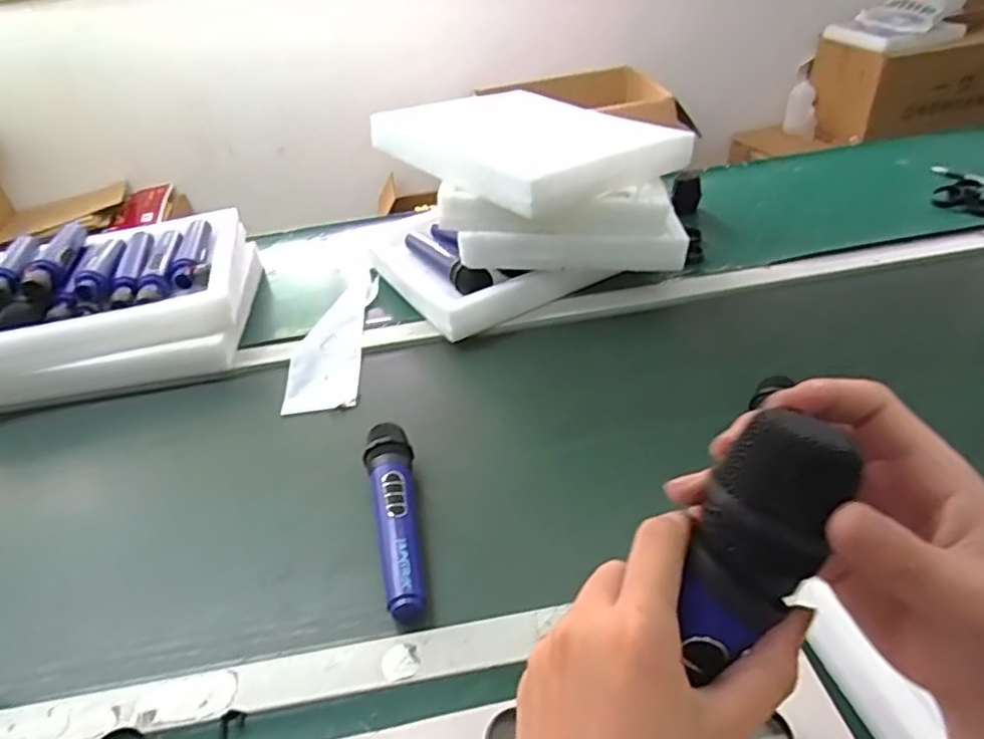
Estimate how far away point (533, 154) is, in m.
0.846
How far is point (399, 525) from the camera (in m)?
0.554
